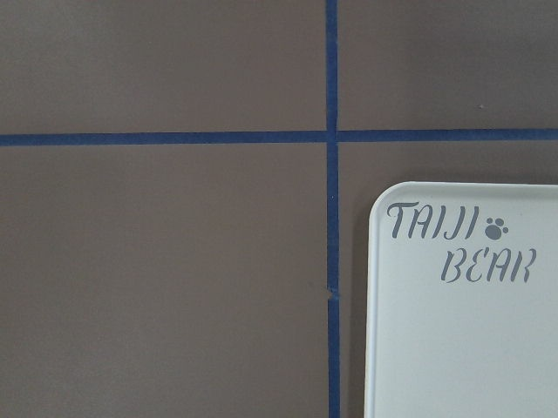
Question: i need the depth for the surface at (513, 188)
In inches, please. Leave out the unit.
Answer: 13.5

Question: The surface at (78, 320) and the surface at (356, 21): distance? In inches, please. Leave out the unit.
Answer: 13.9

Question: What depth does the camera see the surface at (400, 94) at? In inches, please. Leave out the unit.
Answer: 13.6

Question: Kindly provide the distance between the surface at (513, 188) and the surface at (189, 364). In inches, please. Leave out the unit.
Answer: 12.5

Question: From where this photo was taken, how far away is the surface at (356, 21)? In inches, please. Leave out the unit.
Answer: 13.6

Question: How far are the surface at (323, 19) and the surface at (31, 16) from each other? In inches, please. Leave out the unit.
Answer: 9.9

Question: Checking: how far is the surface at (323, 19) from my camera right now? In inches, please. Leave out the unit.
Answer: 13.6

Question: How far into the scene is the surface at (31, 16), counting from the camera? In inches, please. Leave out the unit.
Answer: 13.7

